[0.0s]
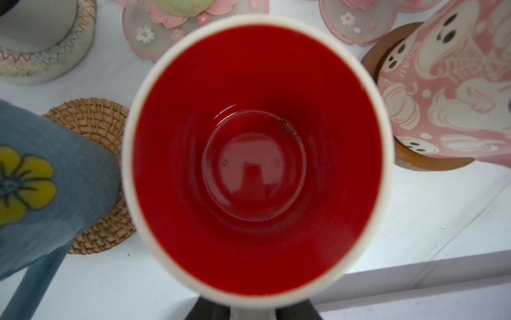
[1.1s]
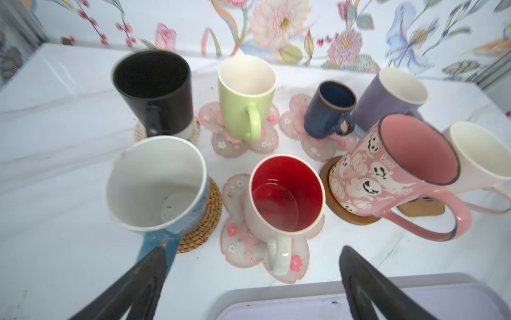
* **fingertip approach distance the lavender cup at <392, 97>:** 0.236 m
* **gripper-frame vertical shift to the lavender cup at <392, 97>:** up: 0.036 m
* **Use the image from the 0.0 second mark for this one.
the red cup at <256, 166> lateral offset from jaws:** right: 0.005 m
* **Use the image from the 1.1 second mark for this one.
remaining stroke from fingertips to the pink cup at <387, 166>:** 0.097 m
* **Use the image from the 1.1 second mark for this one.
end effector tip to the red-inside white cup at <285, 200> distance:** 0.182 m
